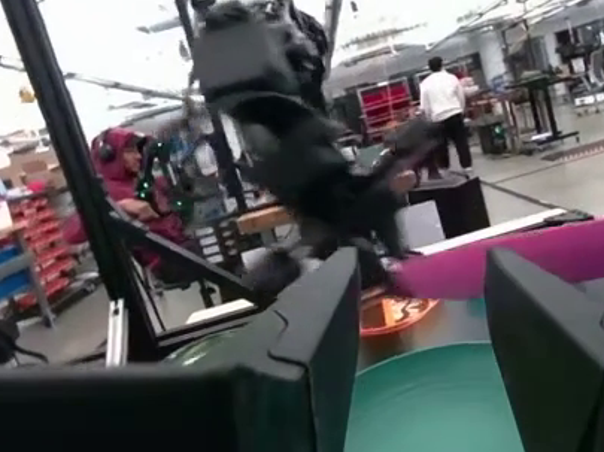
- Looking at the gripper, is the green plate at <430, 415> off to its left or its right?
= right
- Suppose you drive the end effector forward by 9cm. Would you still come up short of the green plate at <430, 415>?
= yes
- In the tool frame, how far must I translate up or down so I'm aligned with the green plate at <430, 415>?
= 24.9cm down
